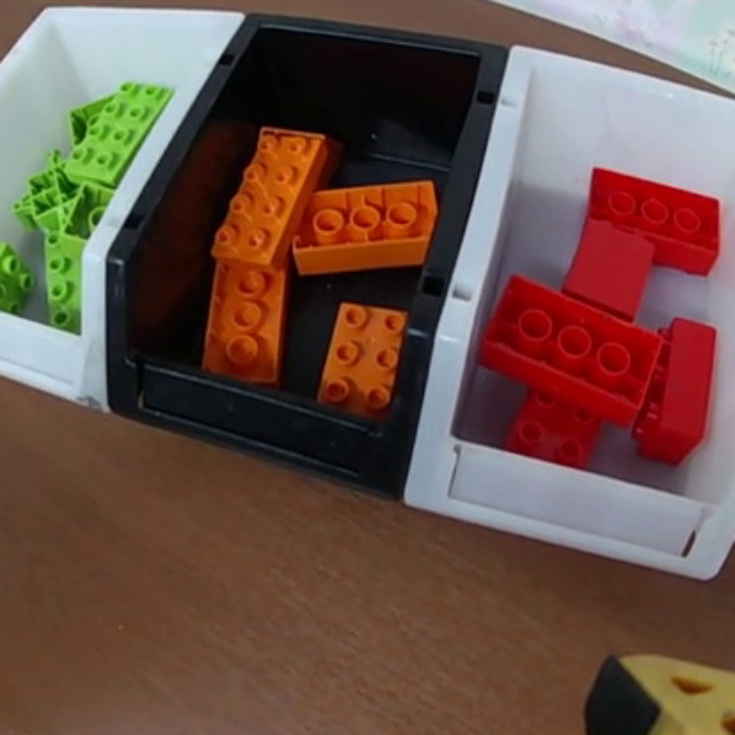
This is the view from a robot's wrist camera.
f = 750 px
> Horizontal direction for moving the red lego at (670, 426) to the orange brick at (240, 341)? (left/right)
left
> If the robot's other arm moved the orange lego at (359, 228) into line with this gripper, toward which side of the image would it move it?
left
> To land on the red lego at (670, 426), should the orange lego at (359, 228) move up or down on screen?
down
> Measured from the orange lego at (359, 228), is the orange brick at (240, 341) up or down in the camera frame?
down
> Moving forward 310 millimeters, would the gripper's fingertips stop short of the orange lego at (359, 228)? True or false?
false
